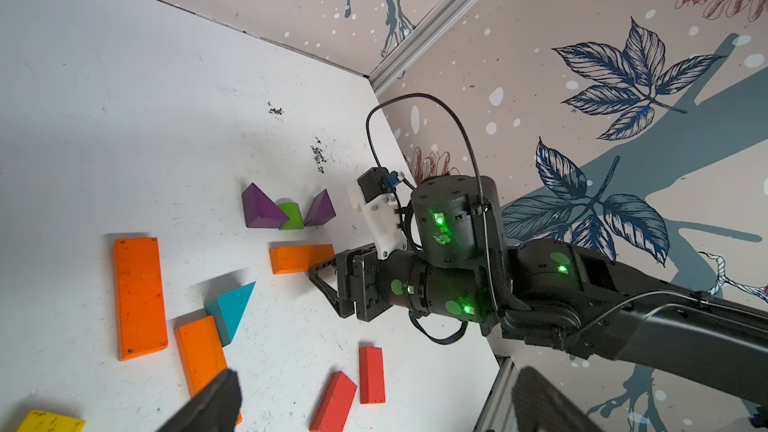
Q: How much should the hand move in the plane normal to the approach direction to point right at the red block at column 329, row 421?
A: left by 49 mm, down by 235 mm
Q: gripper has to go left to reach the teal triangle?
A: yes
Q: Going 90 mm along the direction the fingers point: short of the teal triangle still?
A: yes
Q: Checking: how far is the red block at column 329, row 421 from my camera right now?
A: 311 mm
